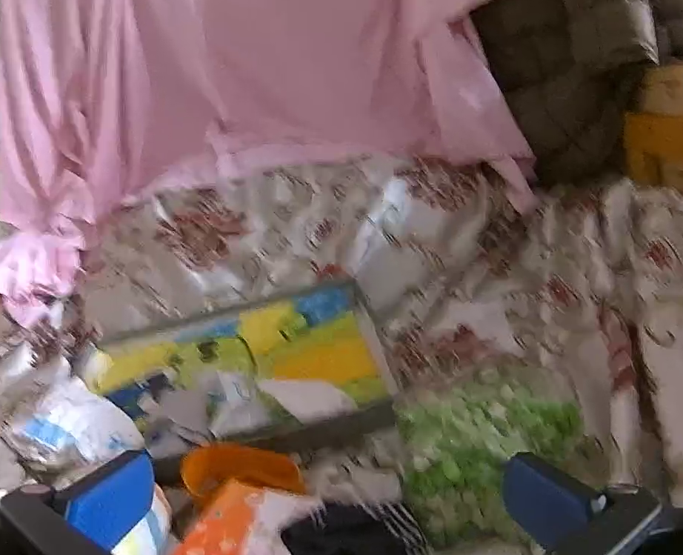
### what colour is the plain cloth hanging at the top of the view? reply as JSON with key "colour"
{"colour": "pink"}

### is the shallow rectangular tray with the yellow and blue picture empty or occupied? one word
occupied

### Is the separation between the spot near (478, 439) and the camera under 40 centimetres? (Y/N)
Y.

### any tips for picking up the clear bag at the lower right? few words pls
grip gently, avoid tearing it

